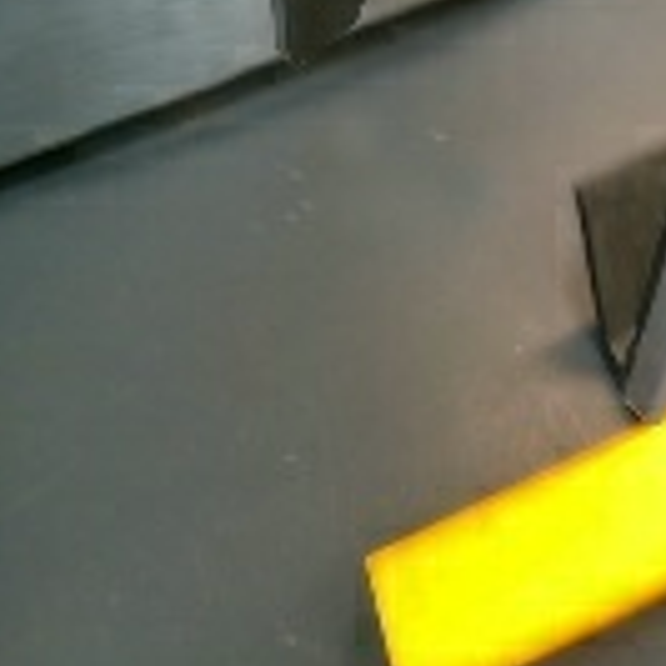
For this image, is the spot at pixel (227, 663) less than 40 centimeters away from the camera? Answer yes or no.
yes
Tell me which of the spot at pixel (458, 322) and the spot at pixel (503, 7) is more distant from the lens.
Out of the spot at pixel (458, 322) and the spot at pixel (503, 7), the one further from the camera is the spot at pixel (503, 7).
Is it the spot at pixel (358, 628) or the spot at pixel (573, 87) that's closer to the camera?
Looking at the spot at pixel (358, 628) and the spot at pixel (573, 87), what sits nearer the lens is the spot at pixel (358, 628).
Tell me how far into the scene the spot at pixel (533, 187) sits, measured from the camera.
The depth of the spot at pixel (533, 187) is 29.1 centimeters.
